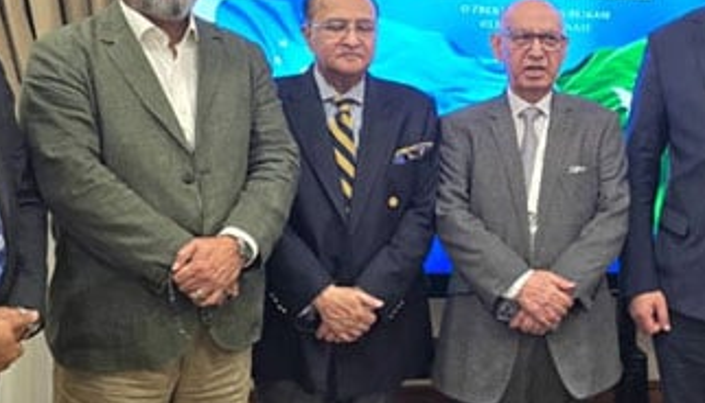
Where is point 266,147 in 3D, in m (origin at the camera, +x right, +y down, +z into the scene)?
(-0.18, -0.11, 2.43)

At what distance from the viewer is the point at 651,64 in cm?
260

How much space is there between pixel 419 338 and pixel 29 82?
3.40ft

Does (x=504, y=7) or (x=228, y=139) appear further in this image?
(x=504, y=7)

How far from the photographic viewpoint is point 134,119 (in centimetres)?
228

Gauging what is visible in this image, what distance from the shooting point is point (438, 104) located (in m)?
3.16

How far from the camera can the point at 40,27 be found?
3.20 metres

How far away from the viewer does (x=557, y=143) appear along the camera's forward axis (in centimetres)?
259

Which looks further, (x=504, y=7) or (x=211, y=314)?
(x=504, y=7)

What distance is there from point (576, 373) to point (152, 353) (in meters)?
0.93

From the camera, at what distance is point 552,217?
258 cm

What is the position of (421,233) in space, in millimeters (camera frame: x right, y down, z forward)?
(157, 72, 2613)

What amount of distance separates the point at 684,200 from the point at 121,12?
4.17 ft

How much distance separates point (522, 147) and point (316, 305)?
587mm

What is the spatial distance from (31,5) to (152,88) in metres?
1.07

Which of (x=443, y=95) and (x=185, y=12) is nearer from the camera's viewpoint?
(x=185, y=12)

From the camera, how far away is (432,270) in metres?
3.17

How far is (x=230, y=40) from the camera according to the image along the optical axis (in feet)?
8.10

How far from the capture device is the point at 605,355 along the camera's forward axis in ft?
8.56

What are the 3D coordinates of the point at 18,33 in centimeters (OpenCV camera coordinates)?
(-89, -45, 322)

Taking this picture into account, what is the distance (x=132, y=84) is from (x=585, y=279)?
3.41ft
